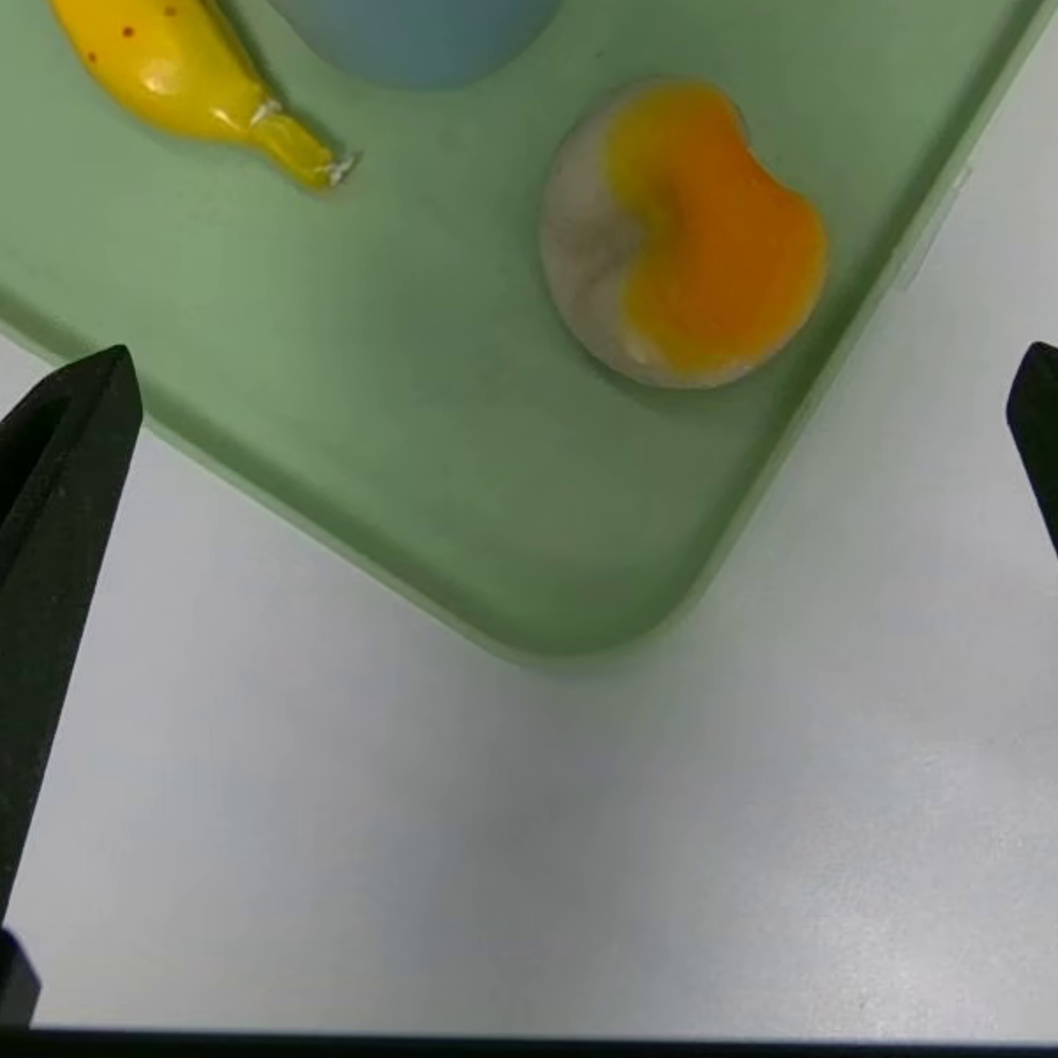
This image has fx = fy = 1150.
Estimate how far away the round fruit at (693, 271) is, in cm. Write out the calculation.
Actual size ≈ 5.8 cm
Edge pixels: (579, 124), (763, 361)
Size in the image = sqrt((763 - 579)^2 + (361 - 124)^2) = 300 px
Depth = focal length * actual size / size in the image = 1150 * 5.8 / 300 = 22.2 cm
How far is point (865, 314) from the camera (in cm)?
23.9
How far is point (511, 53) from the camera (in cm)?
25.8
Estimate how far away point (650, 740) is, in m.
0.245
